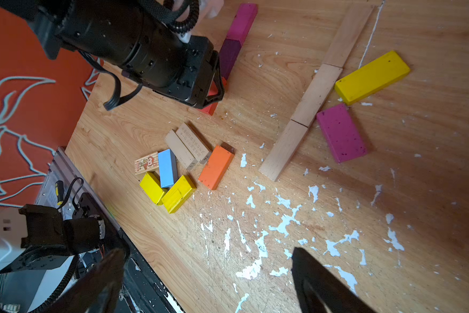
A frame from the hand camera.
Which side of the yellow block @ column 387, row 69 do I put my fingers on to slide it farther from the gripper, left or right, in the camera view?
Left.
Counting pixel rows from the top of the image, which of the magenta block @ column 340, row 132 or the yellow block @ column 387, row 69 has the lower row index?
The yellow block.
If this photo were mirrored top-to-bottom, would the yellow block @ column 387, row 69 appear on the right or left of the plain wood block @ column 276, row 160?
Right.
